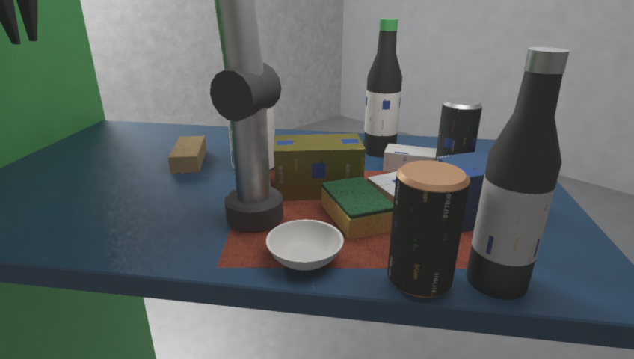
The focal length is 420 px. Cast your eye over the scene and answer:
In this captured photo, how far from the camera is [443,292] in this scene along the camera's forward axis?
15.94 inches

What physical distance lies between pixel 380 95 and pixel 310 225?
0.313 m

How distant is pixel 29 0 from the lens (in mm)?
597

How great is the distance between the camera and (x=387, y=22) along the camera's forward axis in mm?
670

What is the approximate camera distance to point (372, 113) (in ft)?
2.374

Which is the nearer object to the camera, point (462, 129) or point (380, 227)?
point (380, 227)

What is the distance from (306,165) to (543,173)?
0.993 ft

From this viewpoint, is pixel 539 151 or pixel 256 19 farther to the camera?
pixel 256 19

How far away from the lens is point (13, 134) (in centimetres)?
71.8

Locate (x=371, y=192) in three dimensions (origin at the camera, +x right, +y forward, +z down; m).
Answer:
(0.071, 0.538, 0.017)

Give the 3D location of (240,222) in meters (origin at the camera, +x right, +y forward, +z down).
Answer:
(-0.093, 0.506, 0.052)

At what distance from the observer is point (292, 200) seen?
0.592m

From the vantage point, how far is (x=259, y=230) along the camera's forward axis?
0.510 m

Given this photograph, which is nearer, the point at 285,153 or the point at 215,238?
the point at 215,238

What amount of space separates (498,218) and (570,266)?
0.149 m

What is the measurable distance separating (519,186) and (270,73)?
11.23 inches

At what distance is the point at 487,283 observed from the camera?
0.406m
